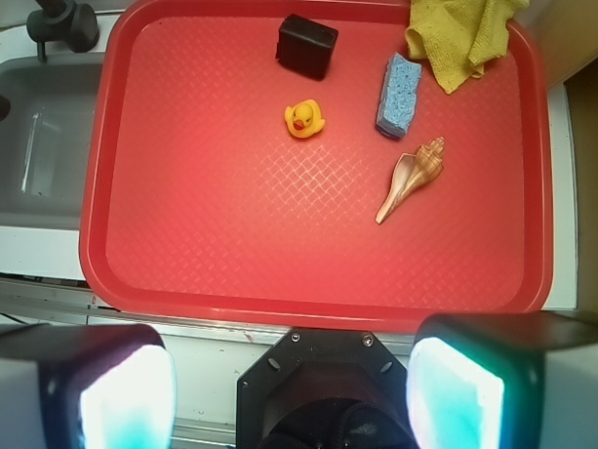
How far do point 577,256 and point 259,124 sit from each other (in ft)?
1.04

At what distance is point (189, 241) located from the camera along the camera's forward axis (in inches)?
11.28

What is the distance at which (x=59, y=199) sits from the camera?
304 millimetres

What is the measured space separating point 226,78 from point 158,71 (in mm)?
70

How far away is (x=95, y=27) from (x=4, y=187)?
0.20 metres

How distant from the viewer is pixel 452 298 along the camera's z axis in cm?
28.0

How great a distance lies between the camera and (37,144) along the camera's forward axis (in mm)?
310

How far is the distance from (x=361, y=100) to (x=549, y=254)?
0.21 metres

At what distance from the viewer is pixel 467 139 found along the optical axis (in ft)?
0.96

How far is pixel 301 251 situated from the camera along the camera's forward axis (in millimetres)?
284

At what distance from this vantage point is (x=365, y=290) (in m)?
0.28

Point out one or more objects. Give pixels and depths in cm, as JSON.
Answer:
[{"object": "seashell", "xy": [415, 177], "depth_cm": 27.5}, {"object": "blue sponge", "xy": [398, 94], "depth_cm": 27.9}, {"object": "black box", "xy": [306, 47], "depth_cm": 26.7}, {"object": "yellow rubber duck", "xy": [304, 118], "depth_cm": 27.5}, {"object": "tray", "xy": [229, 214], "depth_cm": 28.8}, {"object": "yellow cloth", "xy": [461, 29], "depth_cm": 28.0}]

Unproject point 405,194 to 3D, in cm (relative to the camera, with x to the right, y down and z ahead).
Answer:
(9.1, -2.5, 27.9)

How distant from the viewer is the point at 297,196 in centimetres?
28.9

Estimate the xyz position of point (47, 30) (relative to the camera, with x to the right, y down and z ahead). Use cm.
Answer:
(-25.0, -19.4, 28.2)
